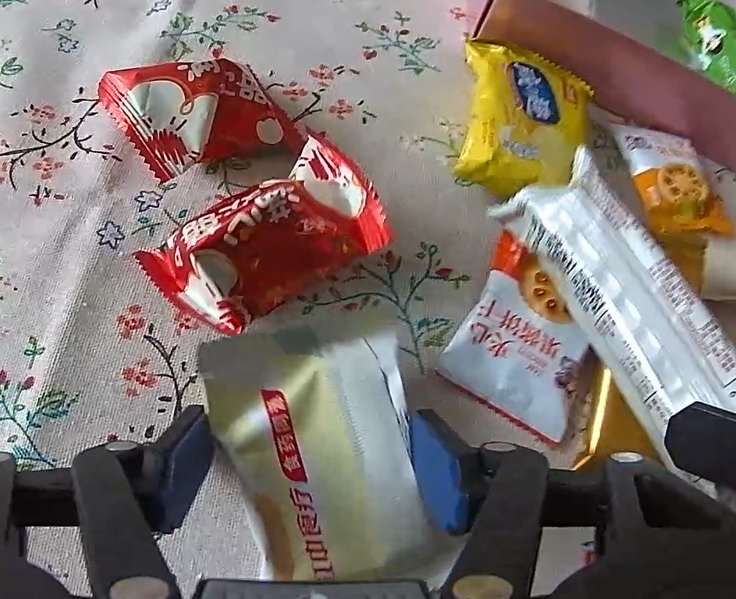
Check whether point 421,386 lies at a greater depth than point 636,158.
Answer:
No
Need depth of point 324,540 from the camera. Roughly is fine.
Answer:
0.14 meters
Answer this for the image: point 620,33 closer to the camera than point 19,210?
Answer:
No
